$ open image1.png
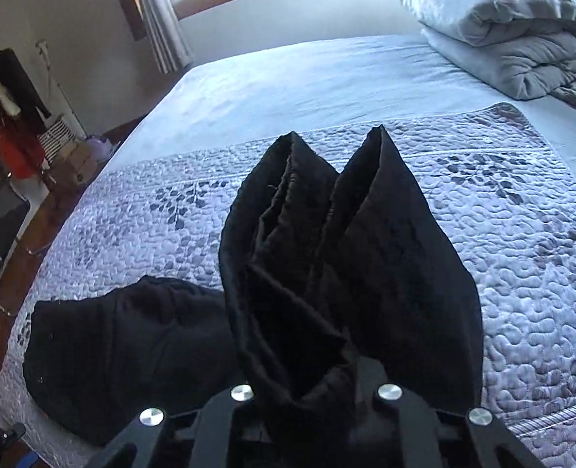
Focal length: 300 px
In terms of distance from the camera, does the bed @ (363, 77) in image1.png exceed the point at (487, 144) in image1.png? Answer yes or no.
yes
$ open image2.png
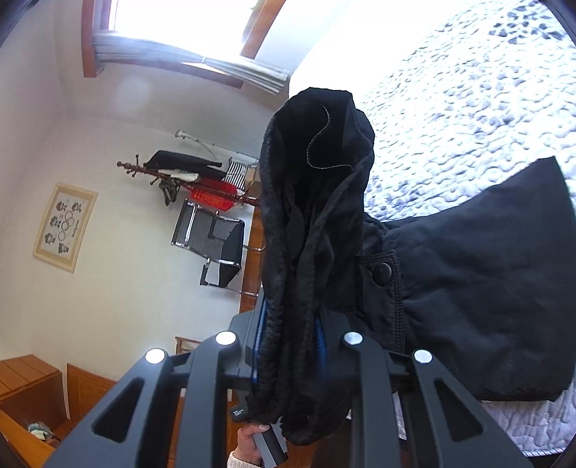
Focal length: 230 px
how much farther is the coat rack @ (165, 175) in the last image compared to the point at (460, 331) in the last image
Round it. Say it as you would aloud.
one hundred eighty-seven centimetres
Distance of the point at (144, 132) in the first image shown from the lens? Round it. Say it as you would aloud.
one hundred two centimetres
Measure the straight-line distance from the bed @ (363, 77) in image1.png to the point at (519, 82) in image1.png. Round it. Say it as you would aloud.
fifty-one centimetres
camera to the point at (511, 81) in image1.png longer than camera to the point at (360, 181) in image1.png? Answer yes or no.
yes
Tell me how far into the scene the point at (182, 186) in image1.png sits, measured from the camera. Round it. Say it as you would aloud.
sixty-six centimetres
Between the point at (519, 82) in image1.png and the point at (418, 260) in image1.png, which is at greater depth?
the point at (519, 82) in image1.png
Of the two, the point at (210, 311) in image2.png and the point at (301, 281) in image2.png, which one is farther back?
the point at (210, 311) in image2.png
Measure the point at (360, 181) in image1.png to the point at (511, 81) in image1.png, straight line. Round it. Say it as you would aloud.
eighty-seven centimetres
